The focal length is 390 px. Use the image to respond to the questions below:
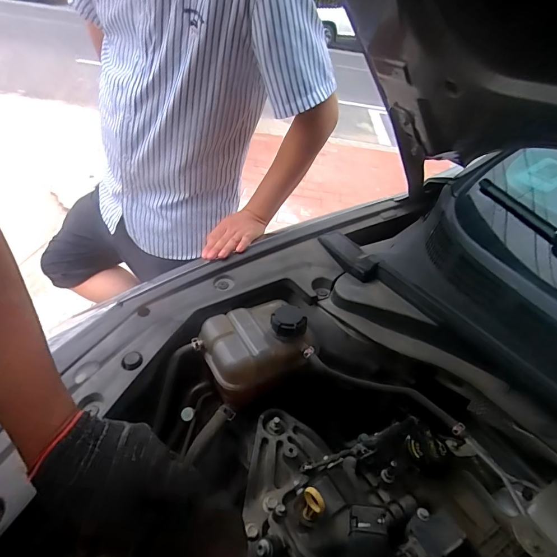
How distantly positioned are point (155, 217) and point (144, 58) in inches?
12.55

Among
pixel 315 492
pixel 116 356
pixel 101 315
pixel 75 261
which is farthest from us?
pixel 75 261

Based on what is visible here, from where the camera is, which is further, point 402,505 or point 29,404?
point 402,505

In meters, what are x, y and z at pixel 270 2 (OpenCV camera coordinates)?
(-0.013, -0.442, 0.620)

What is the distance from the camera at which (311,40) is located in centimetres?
64.3

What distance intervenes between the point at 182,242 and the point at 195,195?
0.124 meters

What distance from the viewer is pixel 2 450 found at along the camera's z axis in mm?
468

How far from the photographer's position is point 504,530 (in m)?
0.453

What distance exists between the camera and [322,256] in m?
0.732

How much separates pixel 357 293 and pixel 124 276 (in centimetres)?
72.8

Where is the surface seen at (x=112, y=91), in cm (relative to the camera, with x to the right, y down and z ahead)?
(-33.0, -37.1, 76.8)

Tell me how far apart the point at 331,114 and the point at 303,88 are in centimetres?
8.0

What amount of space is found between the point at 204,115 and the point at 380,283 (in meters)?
0.458

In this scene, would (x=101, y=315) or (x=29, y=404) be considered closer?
(x=29, y=404)

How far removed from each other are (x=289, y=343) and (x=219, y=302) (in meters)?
0.137

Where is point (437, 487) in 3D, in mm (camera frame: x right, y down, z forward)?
(198, 260, 480)

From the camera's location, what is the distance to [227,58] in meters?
0.694

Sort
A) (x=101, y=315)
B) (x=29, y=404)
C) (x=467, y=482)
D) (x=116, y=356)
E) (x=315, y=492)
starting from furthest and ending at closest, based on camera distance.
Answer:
(x=101, y=315)
(x=116, y=356)
(x=467, y=482)
(x=315, y=492)
(x=29, y=404)

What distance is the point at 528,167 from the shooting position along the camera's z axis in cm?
76.5

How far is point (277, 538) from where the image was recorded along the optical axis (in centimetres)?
44.7

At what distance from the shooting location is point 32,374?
1.074 feet

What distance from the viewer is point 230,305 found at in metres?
0.653

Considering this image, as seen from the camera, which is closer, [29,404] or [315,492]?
[29,404]
